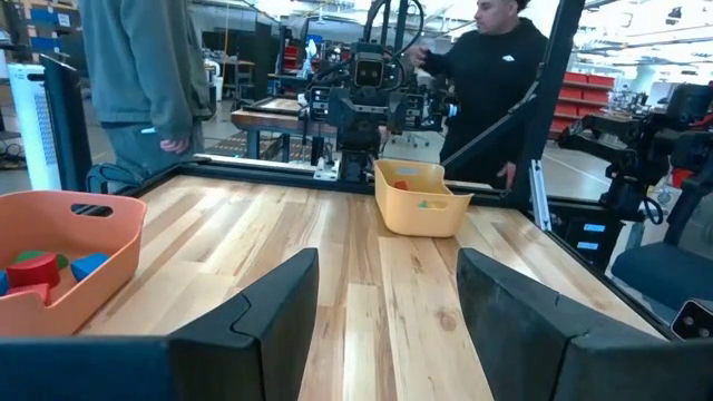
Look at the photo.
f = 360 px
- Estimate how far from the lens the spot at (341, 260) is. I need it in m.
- 0.485m
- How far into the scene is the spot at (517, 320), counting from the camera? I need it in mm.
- 74mm
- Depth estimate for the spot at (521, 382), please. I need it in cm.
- 7.4cm
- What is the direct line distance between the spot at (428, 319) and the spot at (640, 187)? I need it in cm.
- 65.7cm
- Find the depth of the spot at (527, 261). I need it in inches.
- 21.2in
